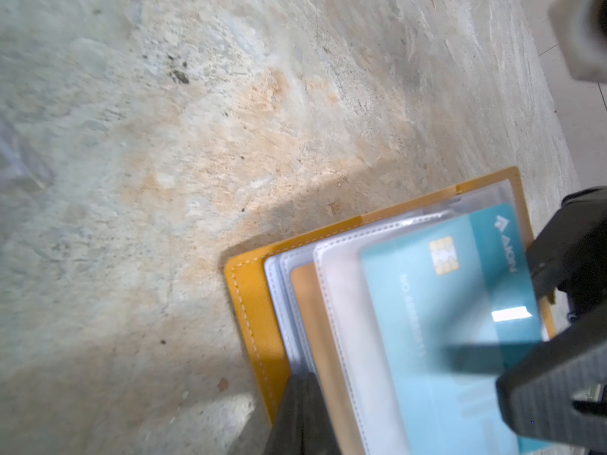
**Was the camera aimed too far left to have the light blue credit card located at x=442, y=307 centred?
1. yes 2. no**
1

**Which way should a wrist camera swing, left or right, to re-center its view from the light blue credit card located at x=442, y=307 to the gold card located at x=304, y=300?
1. right 2. left**
2

